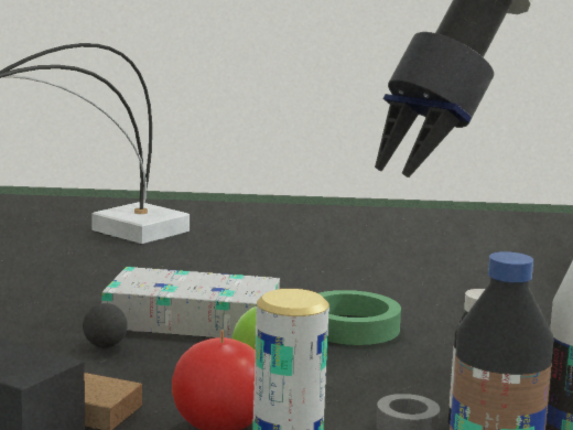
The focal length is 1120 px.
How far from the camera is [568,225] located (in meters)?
1.618

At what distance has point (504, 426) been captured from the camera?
2.548 feet

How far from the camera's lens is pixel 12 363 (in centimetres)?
86.6

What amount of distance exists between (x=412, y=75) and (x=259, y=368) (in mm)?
303

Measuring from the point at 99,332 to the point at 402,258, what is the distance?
487 millimetres

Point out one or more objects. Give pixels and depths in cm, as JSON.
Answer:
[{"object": "can", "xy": [290, 383], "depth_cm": 81.4}]

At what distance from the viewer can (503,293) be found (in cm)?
77.5

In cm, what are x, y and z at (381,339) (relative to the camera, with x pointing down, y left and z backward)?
(12.4, -9.5, -112.5)

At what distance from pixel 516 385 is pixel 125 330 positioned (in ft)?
1.436

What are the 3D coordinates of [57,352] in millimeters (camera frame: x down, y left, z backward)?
(131, 218, -1069)

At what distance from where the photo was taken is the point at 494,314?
0.773 m

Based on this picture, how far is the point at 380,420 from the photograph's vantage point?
92.1 cm

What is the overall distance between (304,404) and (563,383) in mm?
187

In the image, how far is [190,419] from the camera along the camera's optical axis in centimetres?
89.1

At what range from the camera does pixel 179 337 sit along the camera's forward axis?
3.668ft
